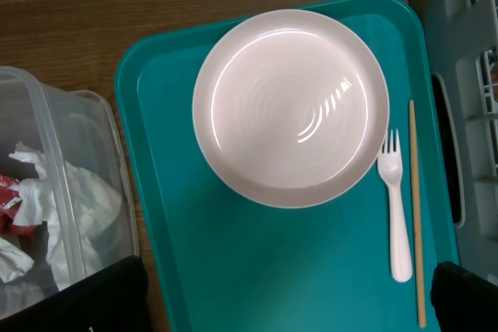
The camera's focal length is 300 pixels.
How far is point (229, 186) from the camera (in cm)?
28.7
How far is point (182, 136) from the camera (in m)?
0.303
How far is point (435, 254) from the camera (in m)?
0.317
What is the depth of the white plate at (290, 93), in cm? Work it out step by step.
True span ≈ 18.5 cm
Edges: (193, 108), (388, 108)
Span in the image = 388 - 193 = 195 px
Depth = focal length · true span / span in the image = 300 · 18.5 / 195 = 28.5 cm
